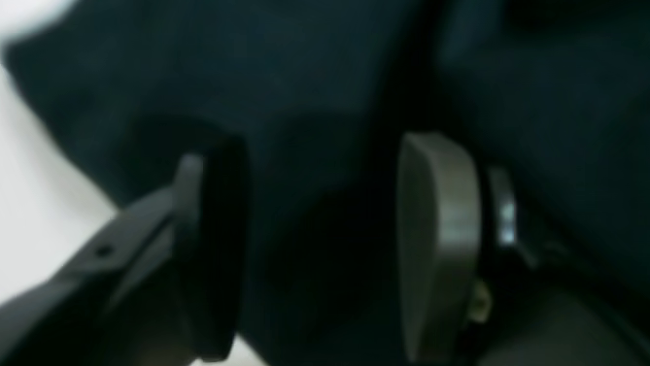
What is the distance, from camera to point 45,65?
0.161 metres

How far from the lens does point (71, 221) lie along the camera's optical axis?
17.1cm

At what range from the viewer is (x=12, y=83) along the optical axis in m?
0.162

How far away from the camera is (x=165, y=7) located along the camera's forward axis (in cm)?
15.3

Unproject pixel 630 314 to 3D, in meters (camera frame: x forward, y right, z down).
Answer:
(0.067, 0.040, 0.017)

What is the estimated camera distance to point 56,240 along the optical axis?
0.575 ft

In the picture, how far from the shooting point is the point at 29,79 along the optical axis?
162mm

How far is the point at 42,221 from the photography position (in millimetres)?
173

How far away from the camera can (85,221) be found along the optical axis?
169mm

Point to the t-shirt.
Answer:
[580,40]
